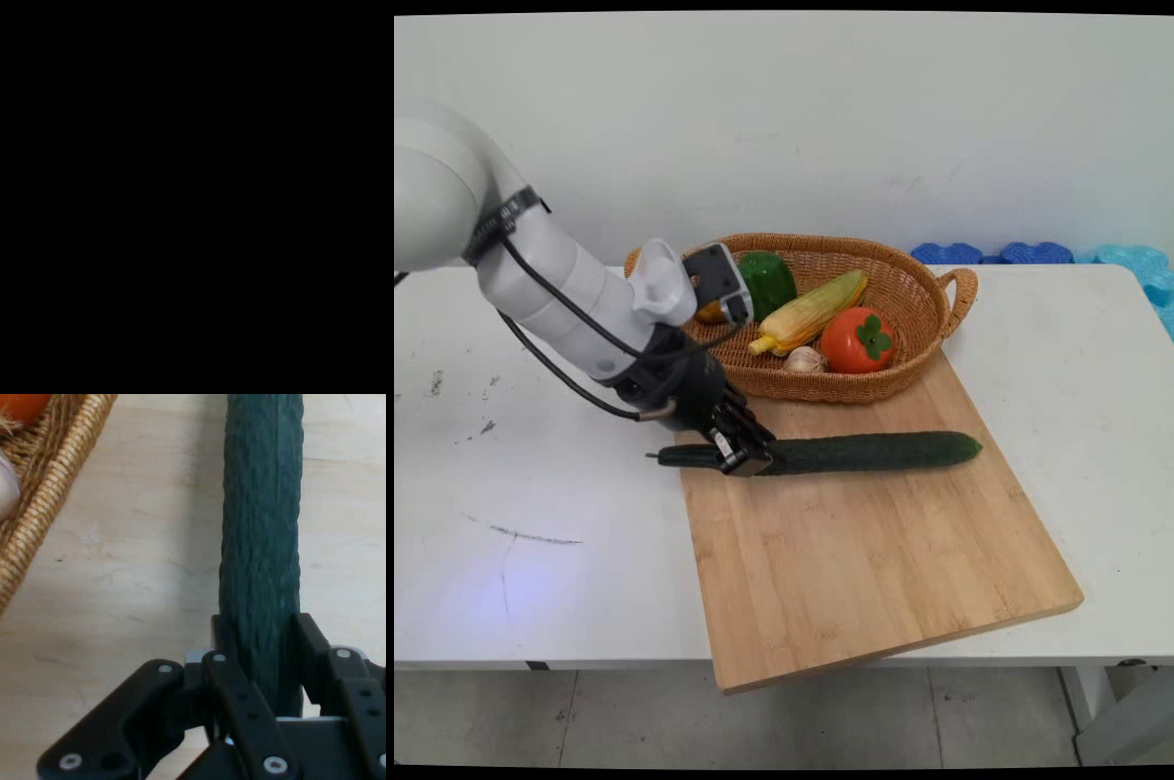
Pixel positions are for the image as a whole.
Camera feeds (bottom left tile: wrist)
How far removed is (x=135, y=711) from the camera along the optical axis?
0.402 ft

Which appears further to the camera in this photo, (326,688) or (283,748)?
(326,688)

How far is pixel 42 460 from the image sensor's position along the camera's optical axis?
262 mm

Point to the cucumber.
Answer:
(262,530)

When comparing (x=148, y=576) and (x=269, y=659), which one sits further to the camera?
(x=148, y=576)

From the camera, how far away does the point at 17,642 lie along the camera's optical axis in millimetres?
253

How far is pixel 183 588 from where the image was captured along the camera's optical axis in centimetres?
27.0

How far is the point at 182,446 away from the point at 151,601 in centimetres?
9.8

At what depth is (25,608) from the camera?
258 millimetres

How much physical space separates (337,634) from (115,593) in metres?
0.125

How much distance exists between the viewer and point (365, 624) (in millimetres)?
276

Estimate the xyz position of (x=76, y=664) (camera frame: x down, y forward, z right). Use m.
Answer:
(0.041, 0.254, -0.061)

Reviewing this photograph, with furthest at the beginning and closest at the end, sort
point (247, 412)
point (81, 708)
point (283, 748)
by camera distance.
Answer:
point (81, 708) → point (247, 412) → point (283, 748)

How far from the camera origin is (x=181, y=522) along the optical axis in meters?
0.280

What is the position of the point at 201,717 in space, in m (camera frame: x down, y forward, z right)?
(0.040, 0.149, 0.003)

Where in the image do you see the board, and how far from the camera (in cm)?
(135, 579), 26.9 cm

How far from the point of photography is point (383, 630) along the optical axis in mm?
277

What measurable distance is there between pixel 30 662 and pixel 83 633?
3.0 centimetres

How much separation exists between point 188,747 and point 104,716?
0.488ft
